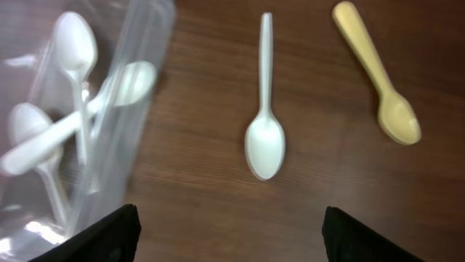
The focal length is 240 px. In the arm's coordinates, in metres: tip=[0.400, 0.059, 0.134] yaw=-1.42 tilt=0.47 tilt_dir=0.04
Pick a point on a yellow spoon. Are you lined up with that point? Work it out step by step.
Yellow spoon: pixel (397, 120)
Where the gripper would land: (222, 170)
Offset right in the picture ≈ 0.181 m
Offset up in the picture ≈ 0.051 m
Picture right, in the arm's axes = (cos(yaw), sin(yaw)) = (cos(-1.42), sin(-1.42)) = (0.150, -0.989)
Picture up, in the arm's axes = (-sin(yaw), cos(yaw)) = (0.989, 0.150)
Move = offset right * picture right + offset up * picture up = 0.181 * (0.150, -0.989) + 0.051 * (0.989, 0.150) = (0.078, -0.171) m
Target = tip + move = (0.400, 0.059) + (0.078, -0.171) = (0.478, -0.112) m
Length of the move = sqrt(0.078^2 + (-0.171)^2) = 0.188 m
Lined up (within 0.02 m)? 0.188 >= 0.02, so no
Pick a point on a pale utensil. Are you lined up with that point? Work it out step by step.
Pale utensil: pixel (265, 141)
Where the gripper would land: (222, 170)
Offset right in the picture ≈ 0.043 m
Offset up in the picture ≈ 0.029 m
Picture right, in the arm's axes = (cos(yaw), sin(yaw)) = (cos(-1.42), sin(-1.42)) = (0.150, -0.989)
Picture up, in the arm's axes = (-sin(yaw), cos(yaw)) = (0.989, 0.150)
Move = offset right * picture right + offset up * picture up = 0.043 * (0.150, -0.989) + 0.029 * (0.989, 0.150) = (0.035, -0.038) m
Target = tip + move = (0.400, 0.059) + (0.035, -0.038) = (0.435, 0.021) m
Length of the move = sqrt(0.035^2 + (-0.038)^2) = 0.052 m
Lined up (within 0.02 m)? 0.052 >= 0.02, so no
